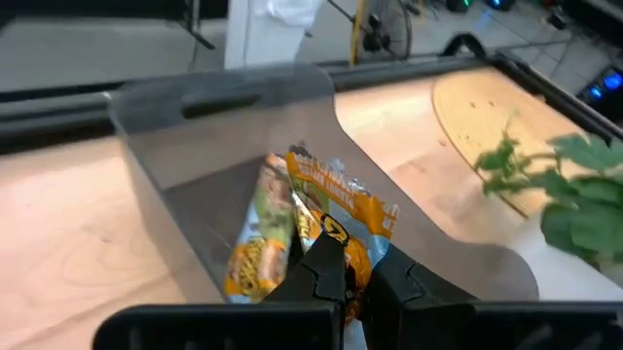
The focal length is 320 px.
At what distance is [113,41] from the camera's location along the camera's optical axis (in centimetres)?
163.4

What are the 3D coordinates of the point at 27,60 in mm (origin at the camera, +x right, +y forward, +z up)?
(-1254, 1368, 515)

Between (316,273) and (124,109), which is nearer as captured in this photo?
(316,273)

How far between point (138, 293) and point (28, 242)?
6.5cm

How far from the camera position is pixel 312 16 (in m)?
1.444

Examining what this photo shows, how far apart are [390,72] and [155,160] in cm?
33.0

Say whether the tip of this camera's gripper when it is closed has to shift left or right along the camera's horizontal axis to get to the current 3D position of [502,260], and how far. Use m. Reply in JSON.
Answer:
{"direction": "right", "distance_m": 0.092}

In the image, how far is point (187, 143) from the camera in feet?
0.662

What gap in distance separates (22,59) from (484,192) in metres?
1.859

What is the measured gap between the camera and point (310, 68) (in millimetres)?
215

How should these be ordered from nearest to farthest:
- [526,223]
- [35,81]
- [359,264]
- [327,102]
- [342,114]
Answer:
[359,264], [327,102], [526,223], [342,114], [35,81]

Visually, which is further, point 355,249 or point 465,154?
point 465,154

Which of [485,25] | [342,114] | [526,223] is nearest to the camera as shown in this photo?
[526,223]

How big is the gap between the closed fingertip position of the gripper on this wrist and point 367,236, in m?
0.024

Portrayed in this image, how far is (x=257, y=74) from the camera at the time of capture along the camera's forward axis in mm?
207

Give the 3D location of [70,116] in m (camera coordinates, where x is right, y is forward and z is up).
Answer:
(-0.160, 0.205, 0.041)

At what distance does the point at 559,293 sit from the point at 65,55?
193.7 centimetres

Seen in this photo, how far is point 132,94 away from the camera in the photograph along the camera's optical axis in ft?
0.526

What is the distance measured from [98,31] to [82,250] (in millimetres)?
1965

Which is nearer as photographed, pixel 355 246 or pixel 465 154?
pixel 355 246

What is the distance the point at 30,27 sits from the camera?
1.507 m

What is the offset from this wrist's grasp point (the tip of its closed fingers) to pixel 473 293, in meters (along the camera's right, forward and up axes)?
(0.080, 0.067, -0.046)

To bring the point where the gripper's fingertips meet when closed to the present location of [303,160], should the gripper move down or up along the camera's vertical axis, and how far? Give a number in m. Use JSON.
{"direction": "up", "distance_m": 0.025}

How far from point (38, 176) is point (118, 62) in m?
1.672

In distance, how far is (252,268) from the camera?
17.3 centimetres

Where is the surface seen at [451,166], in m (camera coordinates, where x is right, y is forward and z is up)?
(0.153, 0.350, 0.013)

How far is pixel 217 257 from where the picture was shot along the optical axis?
0.635 feet
